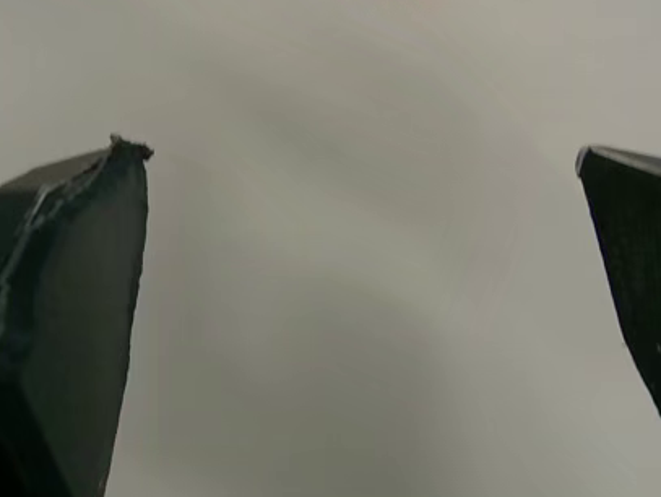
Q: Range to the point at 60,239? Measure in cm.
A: Close to 6.4 cm.
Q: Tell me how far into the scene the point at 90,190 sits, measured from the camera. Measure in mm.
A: The point at 90,190 sits about 73 mm away.
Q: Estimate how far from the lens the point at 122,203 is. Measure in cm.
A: Depth: 8.6 cm.
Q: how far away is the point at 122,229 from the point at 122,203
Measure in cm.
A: It comes to 0.4 cm.
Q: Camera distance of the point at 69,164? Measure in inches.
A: Depth: 3.1 in.
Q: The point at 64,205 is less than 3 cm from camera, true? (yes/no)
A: no
